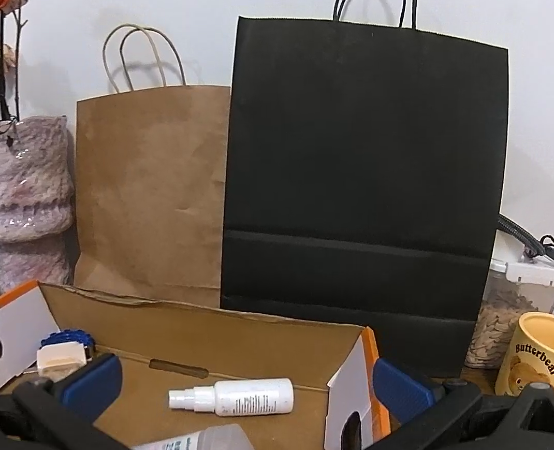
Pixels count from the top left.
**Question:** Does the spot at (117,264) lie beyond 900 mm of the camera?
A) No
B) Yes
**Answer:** A)

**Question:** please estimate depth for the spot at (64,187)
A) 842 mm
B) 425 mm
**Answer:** B)

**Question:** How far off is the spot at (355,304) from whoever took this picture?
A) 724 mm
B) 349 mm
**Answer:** B)

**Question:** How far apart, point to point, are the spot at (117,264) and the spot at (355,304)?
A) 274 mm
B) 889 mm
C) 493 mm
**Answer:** A)

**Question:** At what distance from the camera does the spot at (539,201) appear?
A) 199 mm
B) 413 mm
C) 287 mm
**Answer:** B)

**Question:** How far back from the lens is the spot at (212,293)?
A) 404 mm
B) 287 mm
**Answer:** A)

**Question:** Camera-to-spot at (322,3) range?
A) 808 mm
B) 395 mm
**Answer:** B)

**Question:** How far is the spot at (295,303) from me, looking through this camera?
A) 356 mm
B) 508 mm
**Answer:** A)

